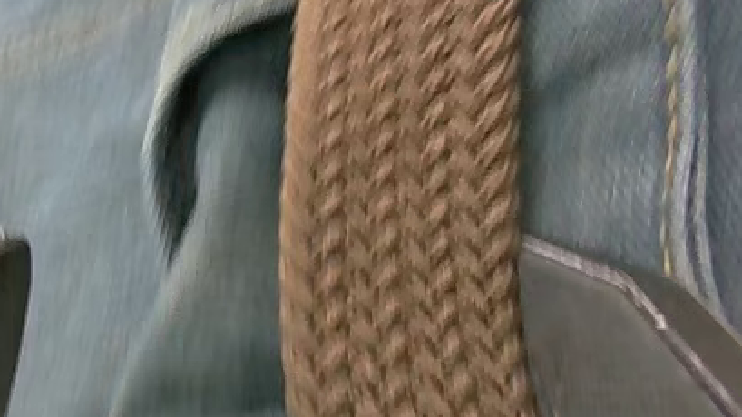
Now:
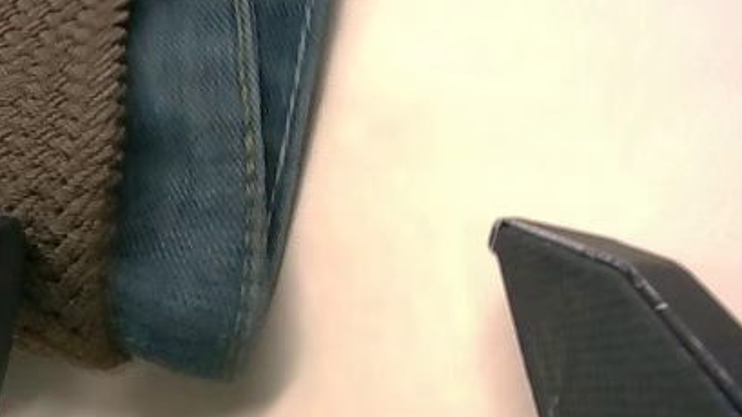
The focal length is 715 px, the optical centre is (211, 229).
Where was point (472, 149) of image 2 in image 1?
out of view
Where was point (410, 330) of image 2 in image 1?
out of view
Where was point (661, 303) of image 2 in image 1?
on the gripper
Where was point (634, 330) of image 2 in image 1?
on the gripper
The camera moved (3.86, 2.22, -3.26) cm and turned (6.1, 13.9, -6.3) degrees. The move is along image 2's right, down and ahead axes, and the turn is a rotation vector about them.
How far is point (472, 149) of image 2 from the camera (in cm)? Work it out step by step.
Match in image 1: out of view, so can't triangulate
Estimated depth ≈ 12.8 cm
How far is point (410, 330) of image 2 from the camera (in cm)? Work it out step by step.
Match in image 1: out of view, so can't triangulate
Estimated depth ≈ 12.0 cm
